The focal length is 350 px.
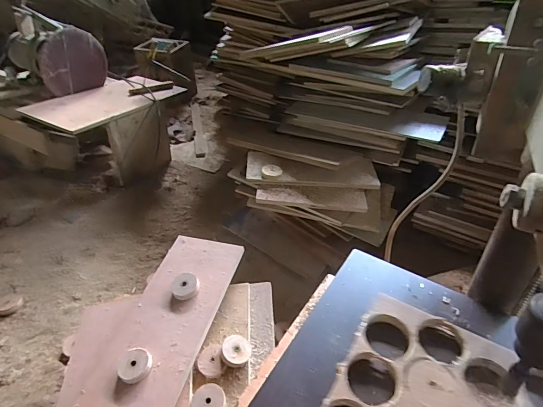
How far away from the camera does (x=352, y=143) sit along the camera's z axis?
1.299 meters

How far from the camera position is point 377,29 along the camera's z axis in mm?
1326

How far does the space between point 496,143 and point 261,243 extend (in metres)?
0.855

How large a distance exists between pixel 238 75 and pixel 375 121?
1.092 m

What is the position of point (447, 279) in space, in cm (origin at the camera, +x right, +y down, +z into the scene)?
(52.6, 22.6, 104.1)

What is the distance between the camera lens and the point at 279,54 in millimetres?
1363

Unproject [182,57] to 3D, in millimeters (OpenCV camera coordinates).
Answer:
(-524, -863, 2110)

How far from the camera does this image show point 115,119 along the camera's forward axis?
4.493 feet

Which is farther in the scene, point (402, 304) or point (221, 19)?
point (221, 19)

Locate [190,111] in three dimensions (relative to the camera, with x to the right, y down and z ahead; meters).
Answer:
(-0.484, -0.558, 2.163)

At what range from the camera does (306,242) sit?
4.166ft

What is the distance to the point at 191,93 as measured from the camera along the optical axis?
7.414ft

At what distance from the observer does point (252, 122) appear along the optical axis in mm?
1746

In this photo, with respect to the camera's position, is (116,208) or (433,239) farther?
(116,208)

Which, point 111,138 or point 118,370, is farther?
point 111,138

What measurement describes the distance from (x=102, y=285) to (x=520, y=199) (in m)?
1.150

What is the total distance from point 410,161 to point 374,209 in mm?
350

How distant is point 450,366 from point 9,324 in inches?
44.92

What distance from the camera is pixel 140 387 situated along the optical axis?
702 millimetres

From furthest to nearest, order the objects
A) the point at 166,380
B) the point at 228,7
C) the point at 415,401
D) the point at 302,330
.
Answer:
1. the point at 228,7
2. the point at 166,380
3. the point at 302,330
4. the point at 415,401

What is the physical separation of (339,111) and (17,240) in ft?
4.150

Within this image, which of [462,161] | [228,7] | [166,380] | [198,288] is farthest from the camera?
[228,7]

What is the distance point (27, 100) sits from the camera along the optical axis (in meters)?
1.527
